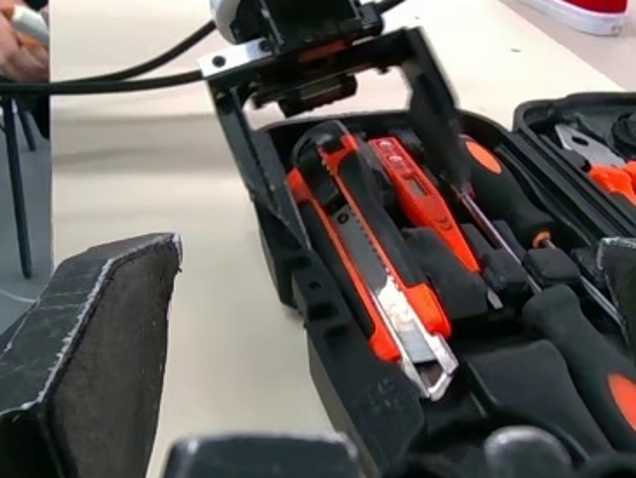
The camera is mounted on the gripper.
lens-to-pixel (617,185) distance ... 31.6 centimetres
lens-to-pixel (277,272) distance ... 26.5 centimetres
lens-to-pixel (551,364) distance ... 22.9 centimetres
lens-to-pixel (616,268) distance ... 9.8 centimetres
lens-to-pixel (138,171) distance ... 34.9 centimetres
